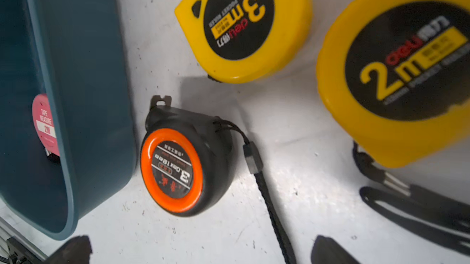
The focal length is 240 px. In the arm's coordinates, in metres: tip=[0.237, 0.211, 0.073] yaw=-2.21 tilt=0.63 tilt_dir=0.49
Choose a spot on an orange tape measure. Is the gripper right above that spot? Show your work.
Orange tape measure: at (179, 170)
Spot straight below the gripper: (255, 189)
Gap right in the picture ≈ -0.032 m
Gap up in the picture ≈ 0.014 m
Picture right, in the arm's axes = (cos(yaw), sin(yaw)) = (cos(-2.21), sin(-2.21)) = (-0.597, -0.803)
Picture up, in the arm's axes = (-sin(yaw), cos(yaw)) = (0.803, -0.597)
Move = gap right · picture right + gap up · picture up = -0.032 · (-0.597, -0.803) + 0.014 · (0.803, -0.597) = (0.030, 0.017) m
Goal = tip + move = (0.237, 0.211) + (0.030, 0.017) = (0.267, 0.228) m
Distance to move = √(0.030² + 0.017²) = 0.034 m
Lined up (within 0.02 m)? 0.034 ≥ 0.02, so no
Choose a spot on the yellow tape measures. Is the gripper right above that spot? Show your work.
Yellow tape measures: at (242, 7)
Spot straight below the gripper: (255, 189)
Gap right in the picture ≈ -0.001 m
Gap up in the picture ≈ 0.090 m
Picture right, in the arm's axes = (cos(yaw), sin(yaw)) = (cos(-2.21), sin(-2.21)) = (-0.597, -0.803)
Picture up, in the arm's axes = (-sin(yaw), cos(yaw)) = (0.803, -0.597)
Move = gap right · picture right + gap up · picture up = -0.001 · (-0.597, -0.803) + 0.090 · (0.803, -0.597) = (0.073, -0.053) m
Goal = tip + move = (0.237, 0.211) + (0.073, -0.053) = (0.310, 0.158) m
Distance to move = √(0.073² + (-0.053)²) = 0.090 m
Lined up (within 0.02 m)? 0.090 ≥ 0.02, so no
